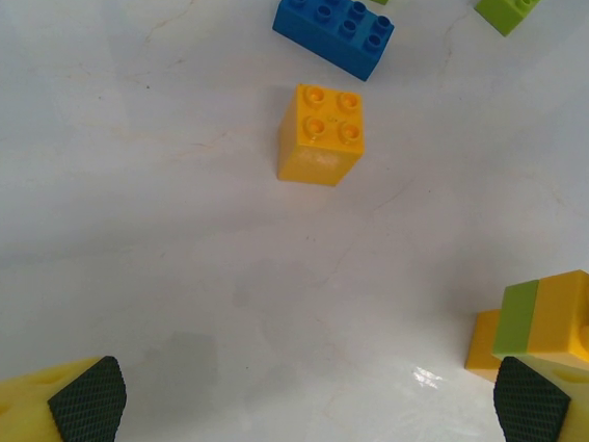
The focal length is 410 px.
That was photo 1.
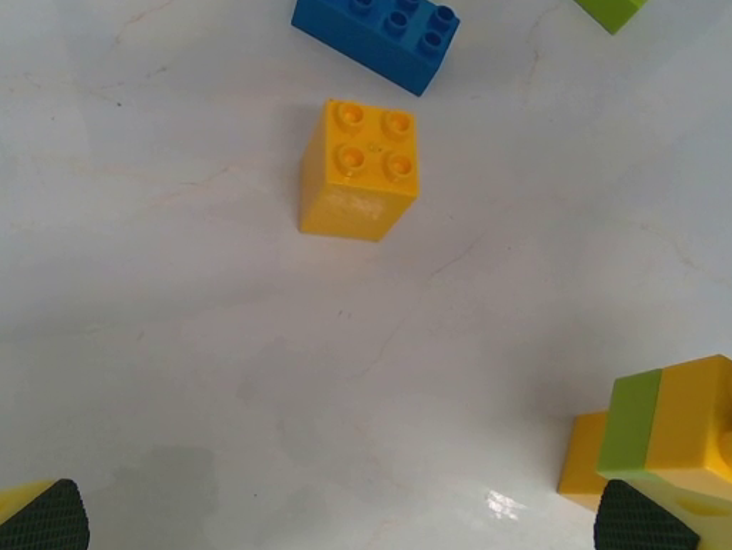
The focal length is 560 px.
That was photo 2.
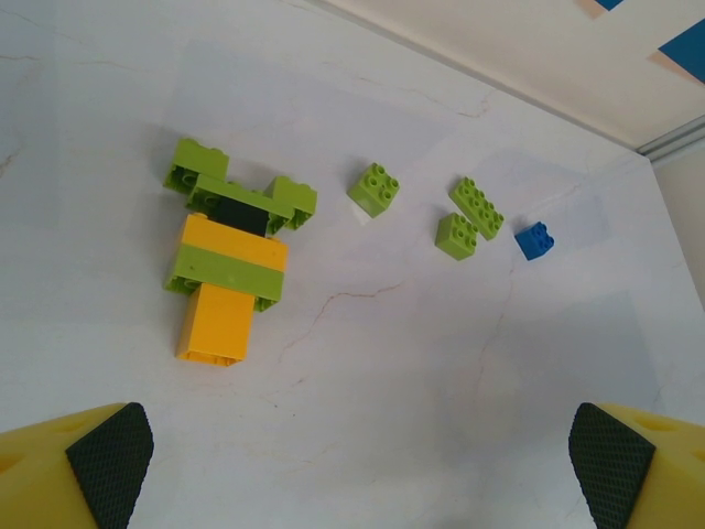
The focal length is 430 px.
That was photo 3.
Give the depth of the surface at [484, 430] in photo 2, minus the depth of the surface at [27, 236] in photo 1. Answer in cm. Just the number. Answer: 3.3
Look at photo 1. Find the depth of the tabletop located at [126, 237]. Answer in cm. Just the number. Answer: 18.2
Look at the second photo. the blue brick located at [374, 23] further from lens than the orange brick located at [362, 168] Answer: Yes.
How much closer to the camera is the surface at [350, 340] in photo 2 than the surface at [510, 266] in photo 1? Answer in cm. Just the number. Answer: 3.1
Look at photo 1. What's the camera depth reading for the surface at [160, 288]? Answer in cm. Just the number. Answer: 17.9
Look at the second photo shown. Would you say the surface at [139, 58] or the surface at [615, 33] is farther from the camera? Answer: surface at [615, 33]
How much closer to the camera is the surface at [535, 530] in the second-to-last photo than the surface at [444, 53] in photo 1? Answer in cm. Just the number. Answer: 7.2
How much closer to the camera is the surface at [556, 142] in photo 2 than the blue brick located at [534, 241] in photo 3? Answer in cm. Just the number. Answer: 19.2
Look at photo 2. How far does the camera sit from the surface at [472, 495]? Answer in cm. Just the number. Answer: 19.4
